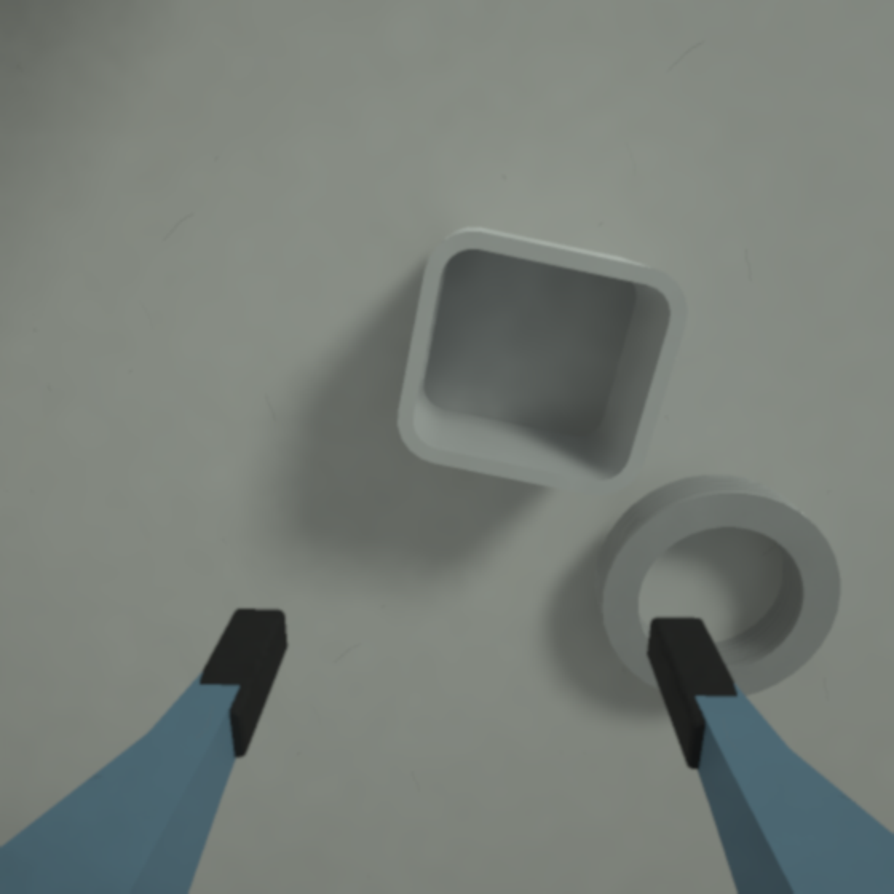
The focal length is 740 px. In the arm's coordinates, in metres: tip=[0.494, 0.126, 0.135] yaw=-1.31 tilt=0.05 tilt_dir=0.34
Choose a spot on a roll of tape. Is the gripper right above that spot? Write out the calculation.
Roll of tape: at (715, 506)
Spot straight below the gripper: (471, 391)
Gap right in the picture ~ 0.110 m
Gap up in the picture ~ -0.047 m
Picture right, in the arm's axes = (cos(yaw), sin(yaw)) = (cos(-1.31), sin(-1.31)) = (0.258, -0.966)
Picture up, in the arm's axes = (-sin(yaw), cos(yaw)) = (0.966, 0.258)
Move = gap right * picture right + gap up * picture up = 0.110 * (0.258, -0.966) + (-0.047) * (0.966, 0.258) = (-0.017, -0.118) m
Goal = tip + move = (0.494, 0.126) + (-0.017, -0.118) = (0.477, 0.008) m
Distance to move = sqrt((-0.017)**2 + (-0.118)**2) = 0.119 m
Lined up (within 0.02 m)? 0.119 >= 0.02, so no
